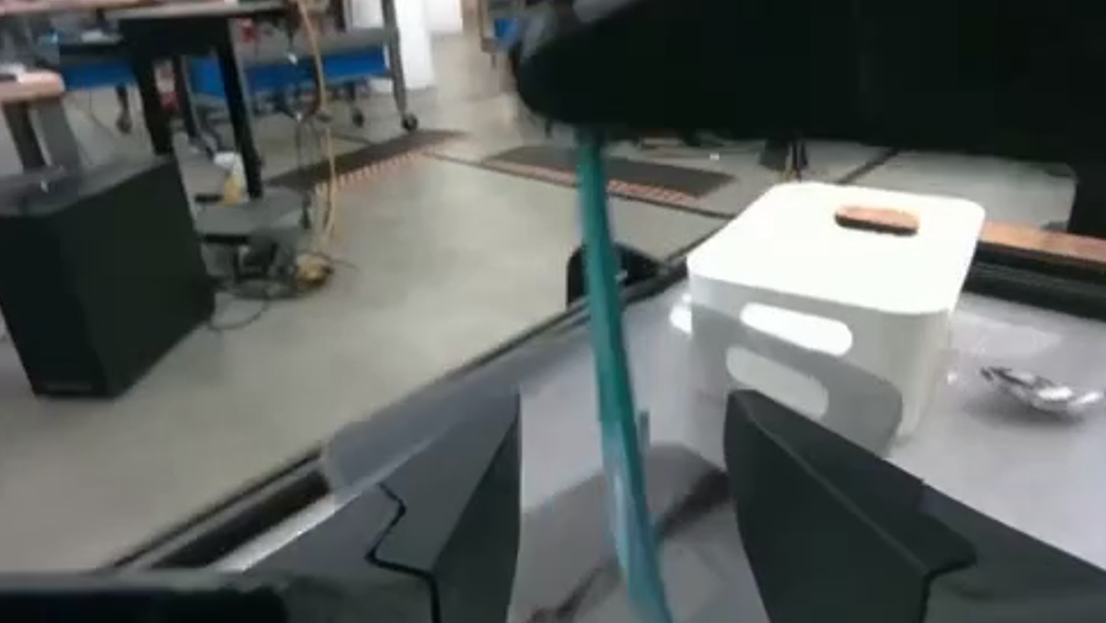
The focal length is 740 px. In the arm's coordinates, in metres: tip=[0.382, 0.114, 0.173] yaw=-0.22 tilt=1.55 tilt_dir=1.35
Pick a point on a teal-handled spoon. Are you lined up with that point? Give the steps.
Teal-handled spoon: at (1029, 388)
Going straight down, the gripper lands at: (629, 419)
Gap right in the picture ≈ 0.258 m
Gap up in the picture ≈ 0.285 m
Picture right, in the arm's axes = (cos(yaw), sin(yaw)) = (cos(-0.22), sin(-0.22)) = (0.976, -0.218)
Picture up, in the arm's axes = (-sin(yaw), cos(yaw)) = (0.218, 0.976)
Move = gap right · picture right + gap up · picture up = 0.258 · (0.976, -0.218) + 0.285 · (0.218, 0.976) = (0.314, 0.222) m
Target = tip + move = (0.382, 0.114) + (0.314, 0.222) = (0.696, 0.336) m
Distance to move = √(0.314² + 0.222²) = 0.385 m
Lined up (within 0.02 m)? 0.385 ≥ 0.02, so no
